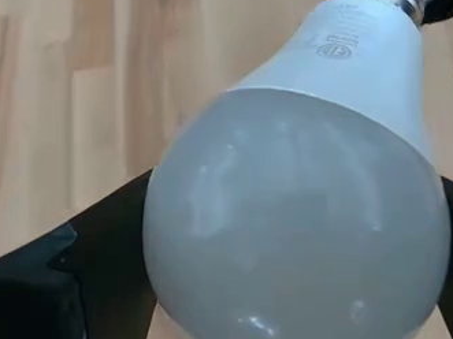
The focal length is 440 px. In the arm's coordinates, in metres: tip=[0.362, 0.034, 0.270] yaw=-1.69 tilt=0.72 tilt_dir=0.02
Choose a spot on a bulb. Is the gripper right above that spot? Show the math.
Bulb: pixel (296, 222)
Where the gripper would land: (293, 181)
Gap right in the picture ≈ 0.002 m
Gap up in the picture ≈ -0.014 m
Picture right, in the arm's axes = (cos(yaw), sin(yaw)) = (cos(-1.69), sin(-1.69)) = (-0.119, -0.993)
Picture up, in the arm's axes = (-sin(yaw), cos(yaw)) = (0.993, -0.119)
Move = gap right × picture right + gap up × picture up = 0.002 × (-0.119, -0.993) + (-0.014) × (0.993, -0.119) = (-0.014, 0.000) m
Goal = tip + move = (0.362, 0.034) + (-0.014, 0.000) = (0.348, 0.034) m
Distance to move = √((-0.014)² + 0.000²) = 0.014 m
Lined up (within 0.02 m)? 0.014 < 0.02, so yes
